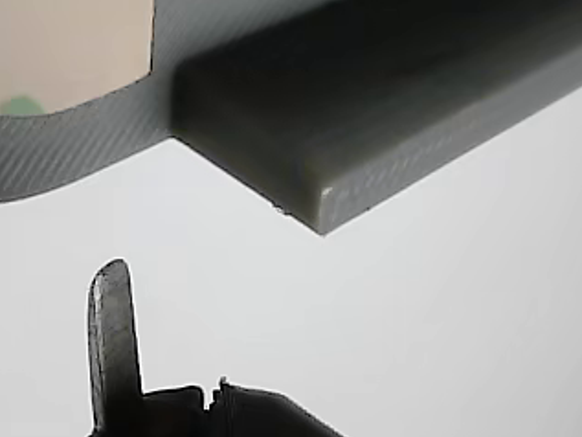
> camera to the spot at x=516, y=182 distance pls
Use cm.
32.9 centimeters
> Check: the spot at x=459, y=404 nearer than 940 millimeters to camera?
yes
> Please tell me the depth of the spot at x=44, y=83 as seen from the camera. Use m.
0.114 meters
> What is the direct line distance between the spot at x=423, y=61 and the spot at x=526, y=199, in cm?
20.8 centimeters
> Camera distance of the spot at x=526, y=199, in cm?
33.9 centimeters
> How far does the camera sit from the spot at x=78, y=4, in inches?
4.4 inches
